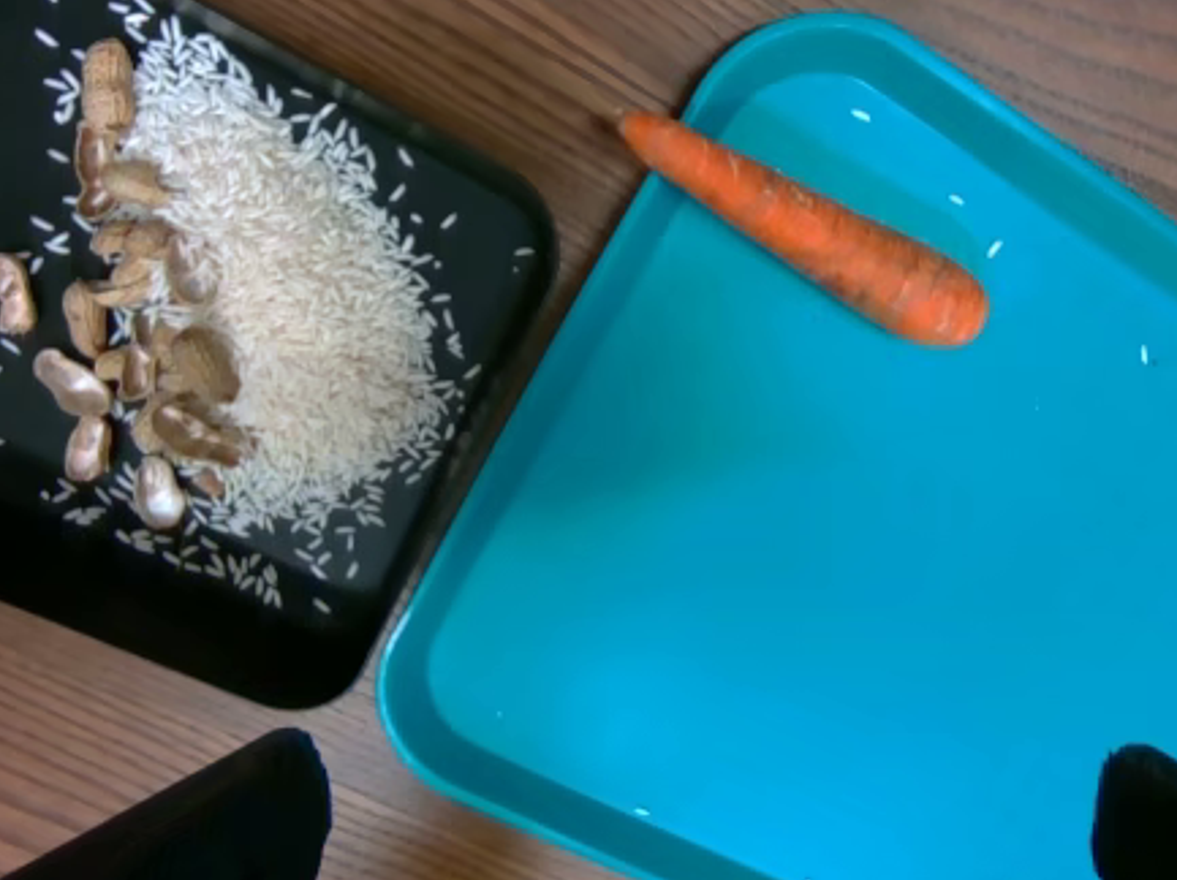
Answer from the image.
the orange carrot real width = 0.02 meters
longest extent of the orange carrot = 0.12 meters
